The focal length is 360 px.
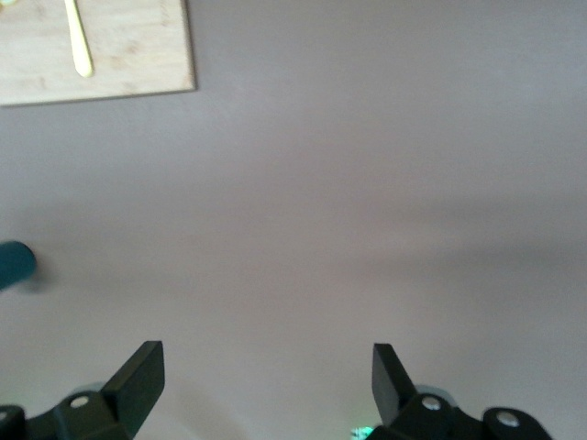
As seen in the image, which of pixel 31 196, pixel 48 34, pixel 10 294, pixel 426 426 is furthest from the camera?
pixel 10 294

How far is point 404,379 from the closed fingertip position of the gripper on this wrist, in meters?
0.07

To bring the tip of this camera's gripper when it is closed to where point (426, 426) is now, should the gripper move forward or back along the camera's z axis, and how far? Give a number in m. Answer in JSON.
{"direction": "back", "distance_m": 0.070}

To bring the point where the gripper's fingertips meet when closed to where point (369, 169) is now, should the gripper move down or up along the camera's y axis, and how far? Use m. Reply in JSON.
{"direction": "up", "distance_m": 0.139}

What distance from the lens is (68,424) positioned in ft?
0.32

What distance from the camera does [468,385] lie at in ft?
2.01

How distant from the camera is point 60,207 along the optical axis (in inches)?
23.78

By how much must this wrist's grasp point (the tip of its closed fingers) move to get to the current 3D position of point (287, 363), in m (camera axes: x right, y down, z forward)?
(-0.004, 0.195, 0.472)

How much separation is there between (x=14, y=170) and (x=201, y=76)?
0.37m

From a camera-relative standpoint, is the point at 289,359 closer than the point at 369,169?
No

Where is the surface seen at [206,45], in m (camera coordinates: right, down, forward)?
(-0.131, -0.259, 0.519)

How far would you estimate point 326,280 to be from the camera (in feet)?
1.94

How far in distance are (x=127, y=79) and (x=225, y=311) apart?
0.40m

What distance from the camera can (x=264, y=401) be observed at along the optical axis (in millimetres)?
660

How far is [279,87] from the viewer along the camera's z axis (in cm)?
52.3

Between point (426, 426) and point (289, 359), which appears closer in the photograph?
point (426, 426)

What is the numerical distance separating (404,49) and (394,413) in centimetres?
50.0

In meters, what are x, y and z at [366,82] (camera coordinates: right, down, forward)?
(0.102, -0.201, 0.510)

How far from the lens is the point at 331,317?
606 mm

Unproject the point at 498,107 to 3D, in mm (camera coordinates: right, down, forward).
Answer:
(289, -162, 502)

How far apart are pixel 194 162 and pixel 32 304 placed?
0.43 m

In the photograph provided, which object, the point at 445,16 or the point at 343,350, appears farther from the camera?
the point at 343,350

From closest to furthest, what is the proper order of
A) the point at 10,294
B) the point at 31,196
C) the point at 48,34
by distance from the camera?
the point at 48,34 → the point at 31,196 → the point at 10,294

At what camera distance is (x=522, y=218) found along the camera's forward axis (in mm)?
535

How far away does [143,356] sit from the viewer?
0.13 metres

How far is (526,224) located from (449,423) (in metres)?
0.54

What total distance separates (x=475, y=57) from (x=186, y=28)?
0.41m
